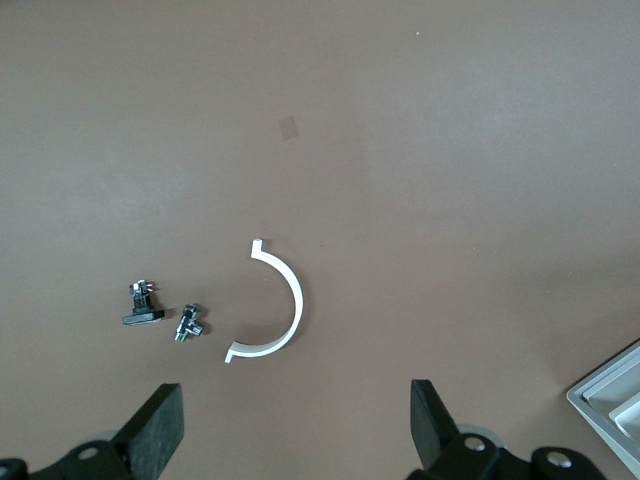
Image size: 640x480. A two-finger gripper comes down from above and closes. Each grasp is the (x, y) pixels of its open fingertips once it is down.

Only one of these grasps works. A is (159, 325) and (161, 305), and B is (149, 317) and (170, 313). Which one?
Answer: A

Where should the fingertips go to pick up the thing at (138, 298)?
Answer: [[123, 307], [171, 320]]

